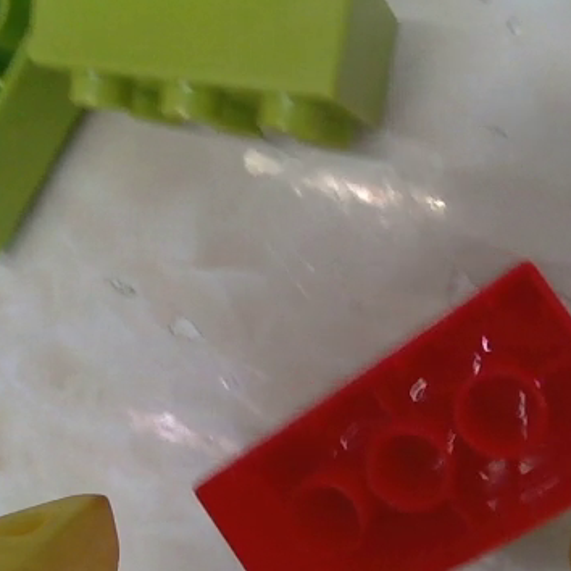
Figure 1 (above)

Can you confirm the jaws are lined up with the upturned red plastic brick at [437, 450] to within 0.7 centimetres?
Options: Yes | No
No
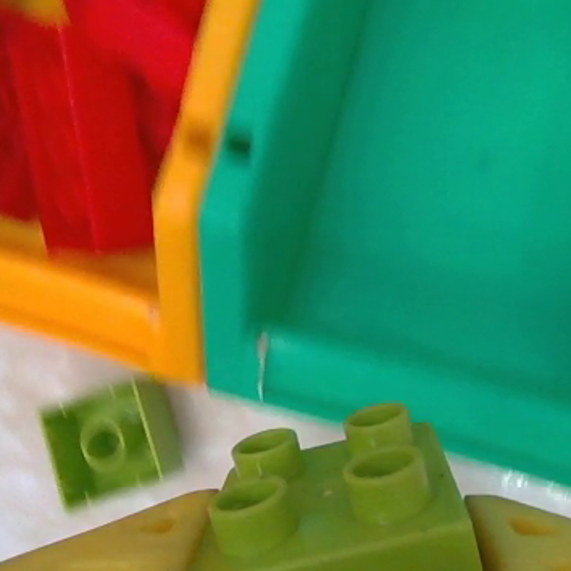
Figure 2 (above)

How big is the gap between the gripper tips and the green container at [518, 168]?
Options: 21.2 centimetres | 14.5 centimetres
14.5 centimetres
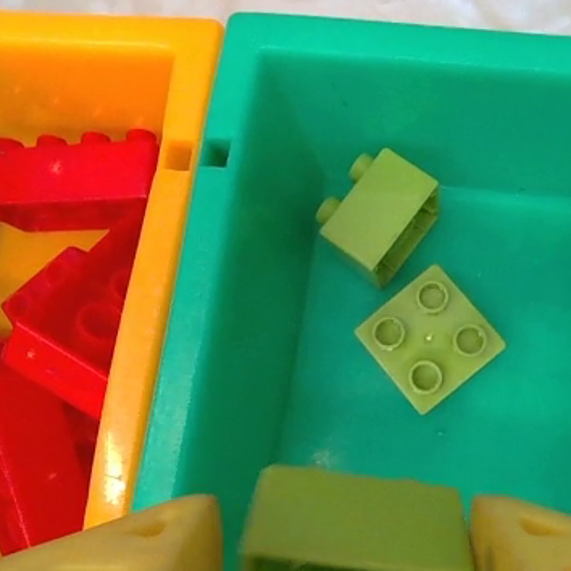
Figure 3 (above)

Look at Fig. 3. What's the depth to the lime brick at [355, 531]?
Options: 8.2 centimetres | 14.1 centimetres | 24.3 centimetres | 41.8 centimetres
8.2 centimetres
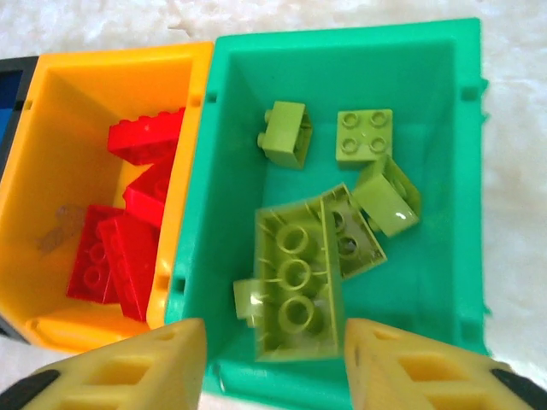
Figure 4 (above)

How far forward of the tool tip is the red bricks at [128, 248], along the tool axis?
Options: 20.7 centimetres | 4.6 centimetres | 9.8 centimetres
9.8 centimetres
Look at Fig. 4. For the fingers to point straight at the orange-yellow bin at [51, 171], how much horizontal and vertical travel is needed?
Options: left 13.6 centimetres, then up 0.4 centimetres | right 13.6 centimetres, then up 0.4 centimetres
left 13.6 centimetres, then up 0.4 centimetres
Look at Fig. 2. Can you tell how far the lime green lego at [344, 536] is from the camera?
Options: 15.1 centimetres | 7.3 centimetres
7.3 centimetres
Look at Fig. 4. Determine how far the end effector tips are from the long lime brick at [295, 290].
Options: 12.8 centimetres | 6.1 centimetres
6.1 centimetres
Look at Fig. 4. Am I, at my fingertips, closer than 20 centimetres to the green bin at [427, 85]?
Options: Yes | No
Yes
